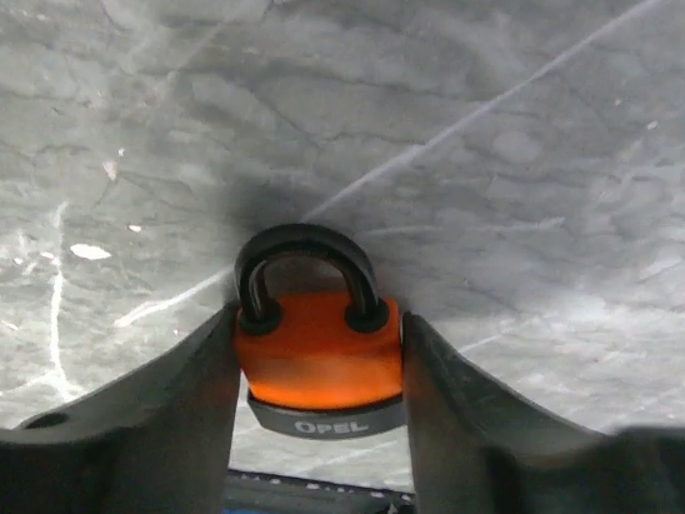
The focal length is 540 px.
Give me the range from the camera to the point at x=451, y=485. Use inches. It's about 2.9 in away.
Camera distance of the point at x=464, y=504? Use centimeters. Its depth is about 6.7 cm.
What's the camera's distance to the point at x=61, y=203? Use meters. I'd estimate 0.114 m.
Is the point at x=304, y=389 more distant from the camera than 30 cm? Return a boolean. False
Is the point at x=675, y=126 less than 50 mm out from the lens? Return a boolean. False
